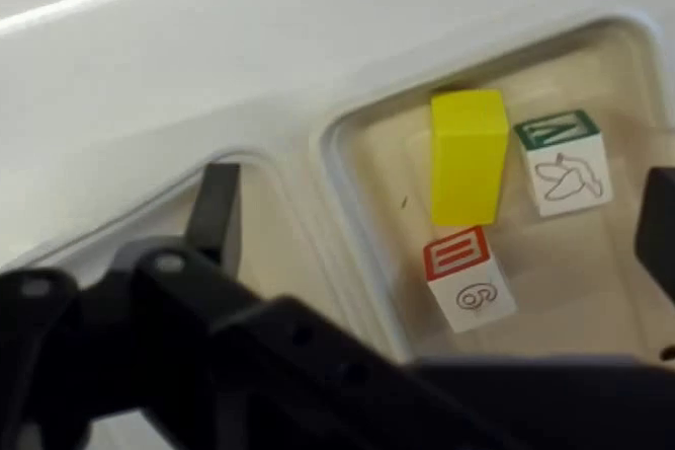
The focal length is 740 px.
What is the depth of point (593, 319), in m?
0.363
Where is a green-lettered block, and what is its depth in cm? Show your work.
Pixel: (566, 168)
Endpoints: (552, 114), (579, 210)
Apparent size = √((579 - 552)² + (210 - 114)²) = 100 px
Actual size ≈ 4.2 cm
Distance from the camera = focal length × actual size / apparent size = 740 × 4.2 / 100 = 31.1 cm
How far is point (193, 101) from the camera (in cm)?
33.7
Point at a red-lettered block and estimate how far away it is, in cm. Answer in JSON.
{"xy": [471, 281], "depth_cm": 32.4}
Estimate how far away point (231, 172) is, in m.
0.150
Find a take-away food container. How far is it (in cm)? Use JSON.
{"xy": [569, 277], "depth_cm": 35.6}
